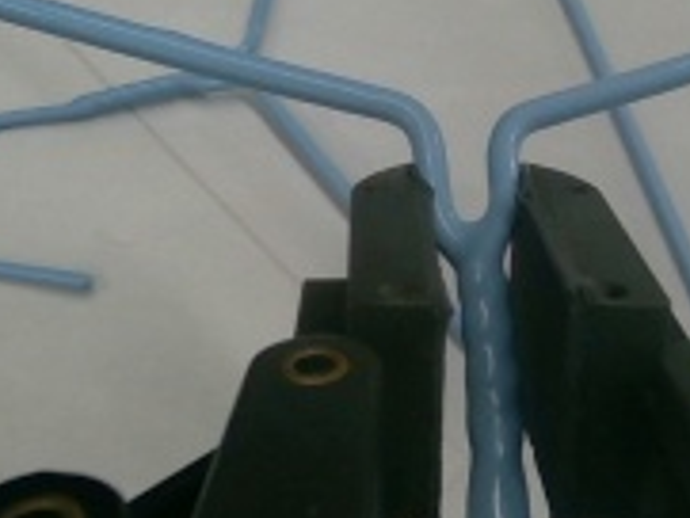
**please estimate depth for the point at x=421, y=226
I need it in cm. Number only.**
9.1

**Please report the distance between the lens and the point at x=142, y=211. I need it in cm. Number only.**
23.2

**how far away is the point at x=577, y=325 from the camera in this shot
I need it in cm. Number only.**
7.5

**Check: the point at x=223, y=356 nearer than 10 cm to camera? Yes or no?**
No.

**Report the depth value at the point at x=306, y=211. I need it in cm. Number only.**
23.0

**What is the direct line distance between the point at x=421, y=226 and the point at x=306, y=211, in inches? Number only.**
5.5

